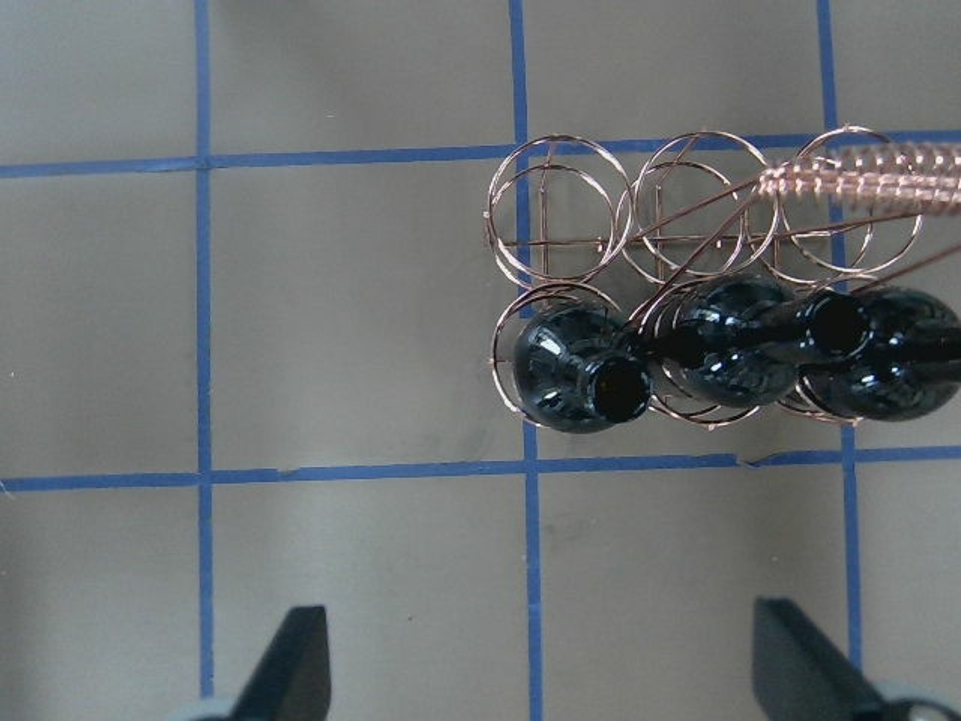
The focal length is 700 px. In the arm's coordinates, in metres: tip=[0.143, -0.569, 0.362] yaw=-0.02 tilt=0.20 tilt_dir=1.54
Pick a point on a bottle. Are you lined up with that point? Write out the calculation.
Bottle: pixel (906, 374)
Where the gripper would land: (503, 482)
Offset right in the image ≈ 0.198 m
Offset up in the image ≈ 0.063 m
Image right, in the arm's axes = (cos(yaw), sin(yaw)) = (cos(-0.02), sin(-0.02)) = (1.000, -0.020)
Image up, in the arm's axes = (-sin(yaw), cos(yaw)) = (0.020, 1.000)
Move = offset right * image right + offset up * image up = 0.198 * (1.000, -0.020) + 0.063 * (0.020, 1.000) = (0.199, 0.059) m
Target = tip + move = (0.143, -0.569) + (0.199, 0.059) = (0.342, -0.510) m
Length of the move = sqrt(0.199^2 + 0.059^2) = 0.208 m
Lined up (within 0.02 m)? 0.208 >= 0.02, so no
